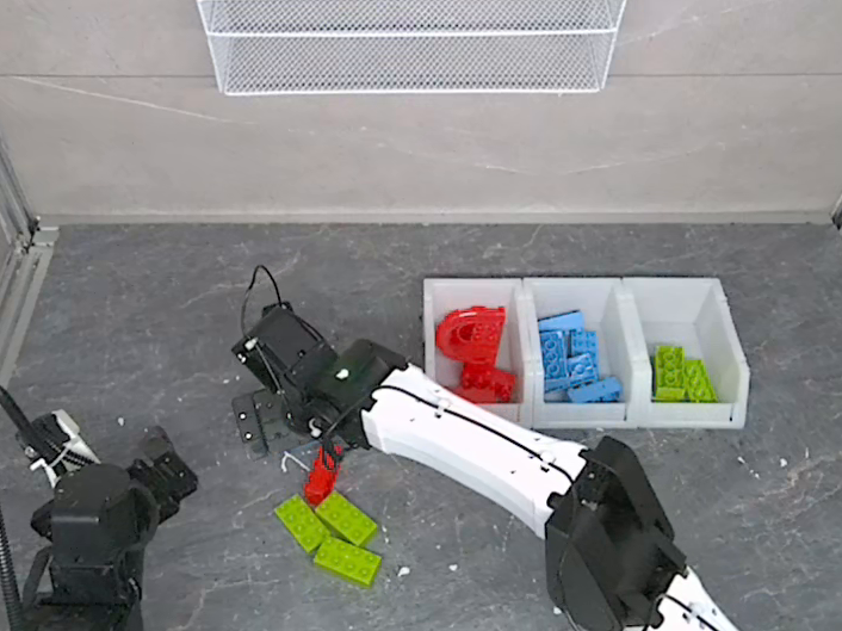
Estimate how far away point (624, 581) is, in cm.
62.3
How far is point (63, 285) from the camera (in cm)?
116.3
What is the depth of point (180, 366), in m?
1.076
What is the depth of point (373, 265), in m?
1.186
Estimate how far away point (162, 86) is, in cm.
110.0
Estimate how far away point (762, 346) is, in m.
1.099
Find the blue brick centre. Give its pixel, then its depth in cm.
(559, 365), 100.5 cm
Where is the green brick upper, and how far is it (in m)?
(335, 509), 0.935 m
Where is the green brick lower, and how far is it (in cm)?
(363, 567), 89.6 cm
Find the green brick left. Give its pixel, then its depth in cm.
(302, 521), 93.5 cm
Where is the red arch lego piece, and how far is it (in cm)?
(471, 334), 104.5 cm
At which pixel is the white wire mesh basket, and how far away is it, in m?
(539, 24), 0.899 m
